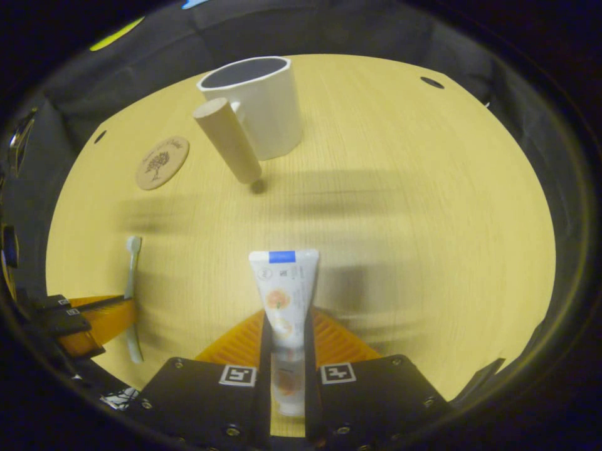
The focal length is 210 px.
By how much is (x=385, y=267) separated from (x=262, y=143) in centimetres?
15.7

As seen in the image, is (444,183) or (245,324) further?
(444,183)

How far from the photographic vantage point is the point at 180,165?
19.9cm

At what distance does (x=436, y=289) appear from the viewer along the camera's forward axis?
13.5 cm

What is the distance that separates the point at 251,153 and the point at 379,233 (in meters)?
0.120

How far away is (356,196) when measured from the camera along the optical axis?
169 mm

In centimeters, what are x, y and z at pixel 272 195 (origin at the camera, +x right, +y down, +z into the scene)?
(-2.5, -3.0, 17.7)

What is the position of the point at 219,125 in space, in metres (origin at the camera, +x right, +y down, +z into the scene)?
(-0.044, -0.063, 0.092)

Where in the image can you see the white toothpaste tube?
(283, 294)

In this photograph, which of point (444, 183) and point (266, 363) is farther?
point (444, 183)

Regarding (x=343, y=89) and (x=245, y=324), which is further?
(x=343, y=89)

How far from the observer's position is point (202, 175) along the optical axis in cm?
19.3

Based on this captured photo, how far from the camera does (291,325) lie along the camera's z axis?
120 mm

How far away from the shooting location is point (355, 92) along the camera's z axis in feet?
0.726

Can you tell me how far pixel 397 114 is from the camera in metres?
0.200

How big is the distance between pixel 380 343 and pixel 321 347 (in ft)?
0.234

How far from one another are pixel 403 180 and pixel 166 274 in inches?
9.84

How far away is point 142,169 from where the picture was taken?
0.205 m
